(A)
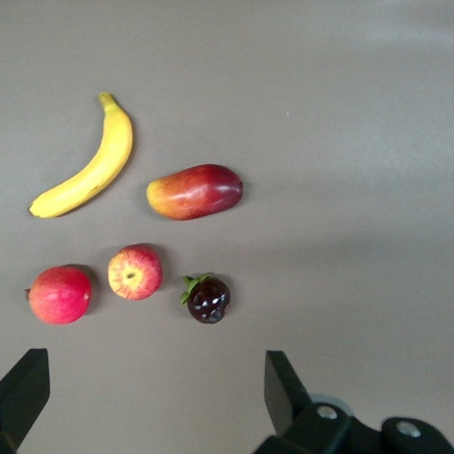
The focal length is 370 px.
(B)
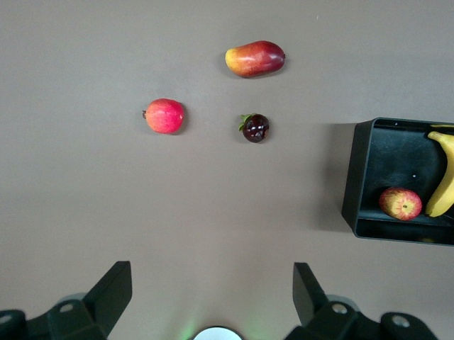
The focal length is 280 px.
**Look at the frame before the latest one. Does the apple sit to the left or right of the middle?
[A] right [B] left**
B

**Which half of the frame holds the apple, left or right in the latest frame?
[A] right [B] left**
A

